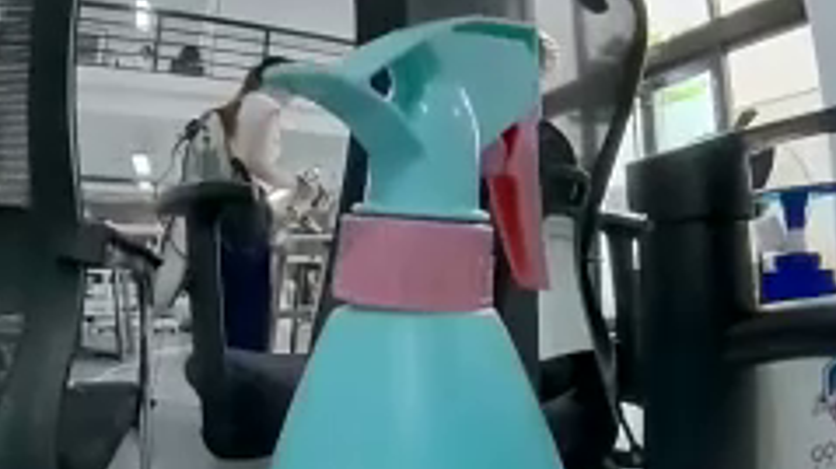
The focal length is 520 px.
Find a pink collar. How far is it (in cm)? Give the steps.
Location: (418, 260)
Opposite edges: (338, 258), (492, 271)
Span in the image = √((492 - 338)² + (271 - 258)²) = 155 px
Real span ≈ 2.5 cm
Distance = focal length · real span / span in the image = 520 · 2.5 / 155 = 8.4 cm
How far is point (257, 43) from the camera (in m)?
5.65
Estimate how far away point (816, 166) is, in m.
3.13
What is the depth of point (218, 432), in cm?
57.9
